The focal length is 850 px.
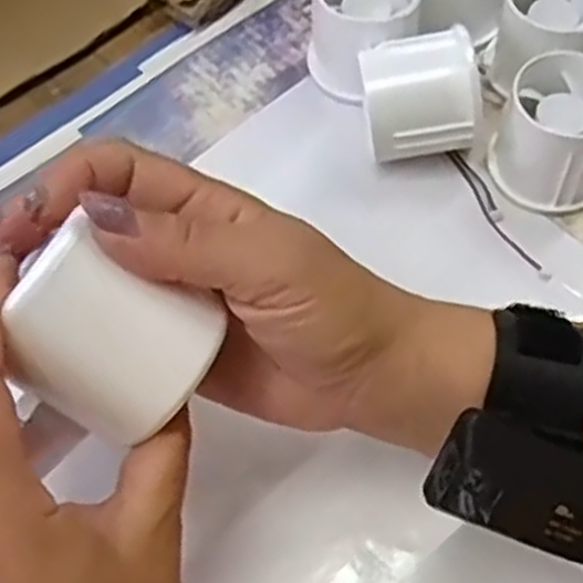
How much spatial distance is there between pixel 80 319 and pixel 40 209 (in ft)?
0.107

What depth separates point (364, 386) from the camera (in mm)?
282

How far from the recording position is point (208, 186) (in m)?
0.281

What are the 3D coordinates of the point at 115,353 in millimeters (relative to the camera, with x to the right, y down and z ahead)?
(-51, 18, 252)

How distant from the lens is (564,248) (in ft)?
1.263

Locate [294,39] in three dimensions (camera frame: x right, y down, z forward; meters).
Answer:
(0.002, -0.134, 0.463)

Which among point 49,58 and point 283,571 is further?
point 49,58

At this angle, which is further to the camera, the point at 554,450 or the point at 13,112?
the point at 13,112

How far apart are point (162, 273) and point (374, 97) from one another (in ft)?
0.556

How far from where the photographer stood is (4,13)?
488 mm

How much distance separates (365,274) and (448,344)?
0.121 ft

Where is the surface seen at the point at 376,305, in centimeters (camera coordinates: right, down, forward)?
(2.8, 0.5, 27.7)

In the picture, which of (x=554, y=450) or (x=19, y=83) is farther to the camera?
(x=19, y=83)

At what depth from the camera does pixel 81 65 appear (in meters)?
0.464

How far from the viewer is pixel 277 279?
0.253 meters

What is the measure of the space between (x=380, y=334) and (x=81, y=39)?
11.08 inches

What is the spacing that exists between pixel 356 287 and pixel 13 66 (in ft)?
0.915

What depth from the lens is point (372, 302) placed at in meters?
0.276

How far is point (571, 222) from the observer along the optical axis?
0.395 m

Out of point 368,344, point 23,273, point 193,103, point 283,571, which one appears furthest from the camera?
point 193,103

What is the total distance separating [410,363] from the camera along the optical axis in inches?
10.94

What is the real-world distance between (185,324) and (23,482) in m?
0.063

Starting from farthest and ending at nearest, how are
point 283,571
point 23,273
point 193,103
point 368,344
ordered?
1. point 193,103
2. point 283,571
3. point 368,344
4. point 23,273
